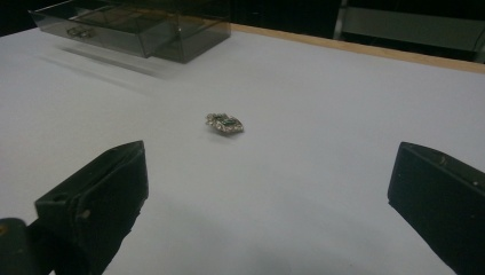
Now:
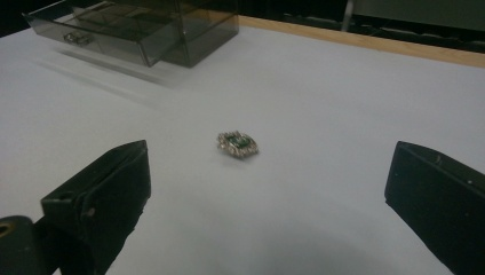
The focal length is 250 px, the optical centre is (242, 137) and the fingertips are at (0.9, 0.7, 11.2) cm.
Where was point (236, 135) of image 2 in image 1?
[223, 116]
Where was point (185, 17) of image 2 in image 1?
[181, 17]
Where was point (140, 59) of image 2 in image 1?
[137, 49]
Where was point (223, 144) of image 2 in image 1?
[211, 122]
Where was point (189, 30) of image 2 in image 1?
[184, 29]
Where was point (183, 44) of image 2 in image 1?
[178, 40]
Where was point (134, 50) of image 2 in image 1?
[132, 42]
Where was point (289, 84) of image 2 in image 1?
[276, 78]
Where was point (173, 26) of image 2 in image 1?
[169, 25]
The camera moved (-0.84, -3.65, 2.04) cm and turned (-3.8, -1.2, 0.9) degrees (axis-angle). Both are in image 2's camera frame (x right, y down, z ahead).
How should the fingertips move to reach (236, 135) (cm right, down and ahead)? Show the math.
Same point in image 1: (223, 116)
Lens distortion: small
Corrected for the turn = (223, 116) rotated by (3.8, 1.2, -0.9) degrees = (228, 99)
Parallax in y = 99 - 135 = -36 px
Pixels from centre = 99 - 137 = -38 px
Depth = (focal length * move down - pixels from centre * move ahead) / parallax = (250 * (-3.65) - (-38) * 2.04) / (-36) = (-912.5 - (-77.52)) / (-36) = -834.98 / (-36) = 23.2 cm
Right of the camera = (x - centre x) * depth / focal length = (236 - 242) * 23.2 / 250 = -0.6 cm
Down from the camera = (y - centre y) * depth / focal length = (135 - 137) * 23.2 / 250 = -0.2 cm
From the fingertips = (right, down, depth) - fingertips = (-0.6, -0.2, 23.2) - (0.9, 0.7, 11.2) = (-1.5, -0.9, 12.0) cm
Between the fingers? no
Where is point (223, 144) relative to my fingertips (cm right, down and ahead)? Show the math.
Same point in image 1: (211, 122)
Lens distortion: small
Corrected for the turn = (211, 122) rotated by (3.8, 1.2, -0.9) degrees = (216, 106)
Parallax in y = 106 - 144 = -38 px
Pixels from centre = 106 - 137 = -31 px
Depth = (focal length * move down - pixels from centre * move ahead) / parallax = (250 * (-3.65) - (-31) * 2.04) / (-38) = (-912.5 - (-63.24)) / (-38) = -849.26 / (-38) = 22.3 cm
Right of the camera = (x - centre x) * depth / focal length = (223 - 242) * 22.3 / 250 = -1.7 cm
Down from the camera = (y - centre y) * depth / focal length = (144 - 137) * 22.3 / 250 = 0.6 cm
From the fingertips = (right, down, depth) - fingertips = (-1.7, 0.6, 22.3) - (0.9, 0.7, 11.2) = (-2.6, -0.1, 11.1) cm
Between the fingers? no
